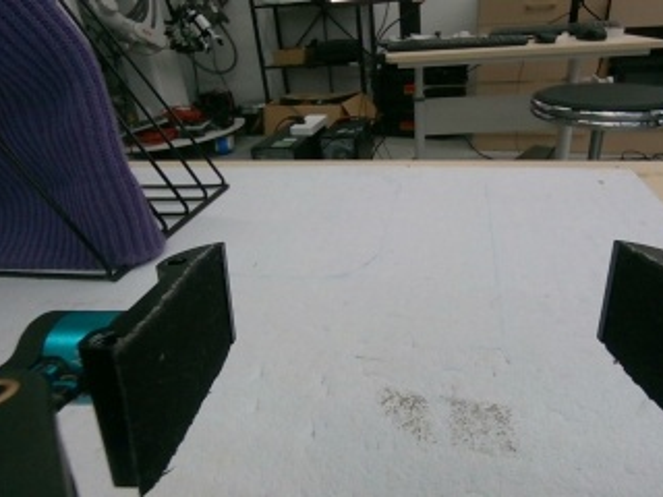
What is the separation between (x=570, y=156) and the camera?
225.1 centimetres

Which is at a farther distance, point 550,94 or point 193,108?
point 193,108

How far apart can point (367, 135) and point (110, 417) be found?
1.945m

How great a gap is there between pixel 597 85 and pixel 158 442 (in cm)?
128.2

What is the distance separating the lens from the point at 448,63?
131.5 cm

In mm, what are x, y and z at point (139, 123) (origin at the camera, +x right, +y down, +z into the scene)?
(-1203, -793, 2942)

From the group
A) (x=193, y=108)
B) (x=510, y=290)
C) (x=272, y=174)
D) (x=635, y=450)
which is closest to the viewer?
(x=635, y=450)

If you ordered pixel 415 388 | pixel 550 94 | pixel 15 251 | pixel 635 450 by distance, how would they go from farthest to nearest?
pixel 550 94, pixel 15 251, pixel 415 388, pixel 635 450

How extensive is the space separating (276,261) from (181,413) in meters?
0.208

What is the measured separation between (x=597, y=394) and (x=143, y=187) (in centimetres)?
41.1

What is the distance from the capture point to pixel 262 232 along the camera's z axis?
1.081ft

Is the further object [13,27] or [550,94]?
[550,94]

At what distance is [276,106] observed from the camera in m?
2.694

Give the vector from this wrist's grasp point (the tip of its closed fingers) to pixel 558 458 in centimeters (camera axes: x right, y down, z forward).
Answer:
(5.9, 6.5, 3.5)

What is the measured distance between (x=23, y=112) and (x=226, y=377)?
0.198 metres

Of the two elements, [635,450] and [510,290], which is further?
[510,290]

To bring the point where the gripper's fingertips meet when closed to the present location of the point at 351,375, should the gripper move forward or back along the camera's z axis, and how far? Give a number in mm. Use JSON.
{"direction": "forward", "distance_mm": 82}

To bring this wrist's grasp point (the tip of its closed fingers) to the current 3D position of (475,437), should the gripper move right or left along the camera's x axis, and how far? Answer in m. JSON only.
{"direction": "right", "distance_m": 0.034}

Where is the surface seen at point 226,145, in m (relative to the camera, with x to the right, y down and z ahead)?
(-0.680, -0.675, 3.023)

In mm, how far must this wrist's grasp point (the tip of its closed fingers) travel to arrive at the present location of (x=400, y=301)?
128

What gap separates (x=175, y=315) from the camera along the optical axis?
7.9 centimetres

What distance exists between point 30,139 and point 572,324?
12.48 inches

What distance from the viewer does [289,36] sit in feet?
10.857

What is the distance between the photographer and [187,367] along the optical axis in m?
0.083

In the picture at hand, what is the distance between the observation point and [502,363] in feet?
0.619

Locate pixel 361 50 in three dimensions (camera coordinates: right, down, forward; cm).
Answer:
(19.7, -128.0, 289.5)

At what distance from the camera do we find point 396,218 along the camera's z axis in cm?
32.7
